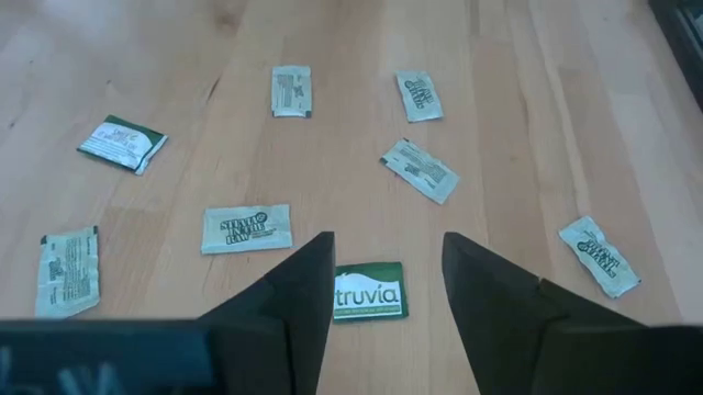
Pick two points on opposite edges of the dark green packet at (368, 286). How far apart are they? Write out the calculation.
Real size ≈ 3.8 cm
Opposite edges: (367, 264), (371, 319)
Size in pixels = sqrt((371 - 367)^2 + (319 - 264)^2) = 55 px
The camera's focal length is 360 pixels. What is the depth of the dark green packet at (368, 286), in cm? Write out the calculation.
Depth = focal length * real size / size in pixels = 360 * 3.8 / 55 = 24.9 cm
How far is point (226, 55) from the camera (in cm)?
33.7
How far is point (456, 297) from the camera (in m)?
0.09
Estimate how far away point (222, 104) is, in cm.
30.9
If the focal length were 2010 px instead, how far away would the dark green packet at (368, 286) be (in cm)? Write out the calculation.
Depth = focal length * real size / size in pixels = 2010 * 3.8 / 55 = 138.9 cm
